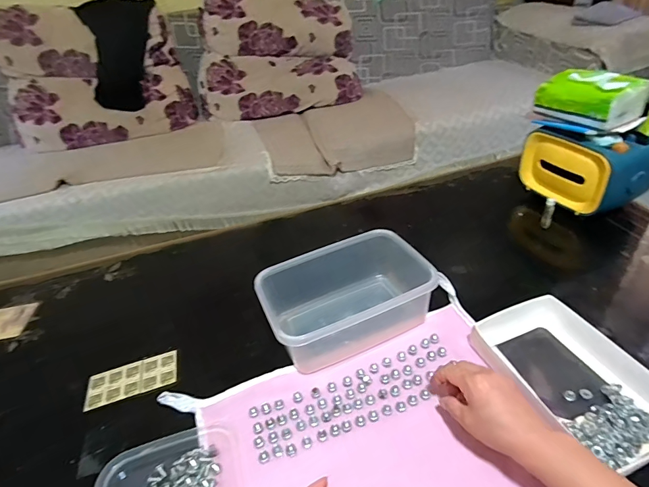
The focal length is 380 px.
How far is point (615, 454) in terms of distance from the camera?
40.1cm

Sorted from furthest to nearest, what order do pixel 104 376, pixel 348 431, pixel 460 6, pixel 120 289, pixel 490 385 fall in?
pixel 460 6 > pixel 120 289 > pixel 104 376 > pixel 348 431 > pixel 490 385

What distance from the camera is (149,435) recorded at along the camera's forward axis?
1.616 ft

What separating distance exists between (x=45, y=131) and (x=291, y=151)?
95.2 cm

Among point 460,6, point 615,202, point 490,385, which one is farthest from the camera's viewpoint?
point 460,6

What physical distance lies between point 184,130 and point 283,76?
1.538ft

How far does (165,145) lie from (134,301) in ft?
2.816

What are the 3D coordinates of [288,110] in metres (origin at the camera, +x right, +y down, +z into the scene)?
(-0.152, -0.564, 1.611)

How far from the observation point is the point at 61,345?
0.671m

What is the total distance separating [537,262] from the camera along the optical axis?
91.2cm

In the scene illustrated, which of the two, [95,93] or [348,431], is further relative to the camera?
[95,93]

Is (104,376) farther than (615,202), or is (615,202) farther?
(615,202)

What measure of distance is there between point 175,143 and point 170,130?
141mm

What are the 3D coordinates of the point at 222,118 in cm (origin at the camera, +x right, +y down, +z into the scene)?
(-43.2, -52.6, 160.6)

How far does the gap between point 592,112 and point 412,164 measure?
0.804 m

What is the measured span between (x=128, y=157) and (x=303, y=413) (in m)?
1.238

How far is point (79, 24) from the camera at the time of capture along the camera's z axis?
1403 mm

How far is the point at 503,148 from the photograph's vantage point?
59.40 inches

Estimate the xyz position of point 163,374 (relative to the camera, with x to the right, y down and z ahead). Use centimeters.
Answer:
(-23.9, 19.4, 56.5)

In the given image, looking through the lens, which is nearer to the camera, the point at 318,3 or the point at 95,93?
the point at 95,93

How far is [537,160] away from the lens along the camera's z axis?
76.2 cm

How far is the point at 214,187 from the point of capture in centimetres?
124.3

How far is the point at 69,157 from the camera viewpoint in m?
1.404
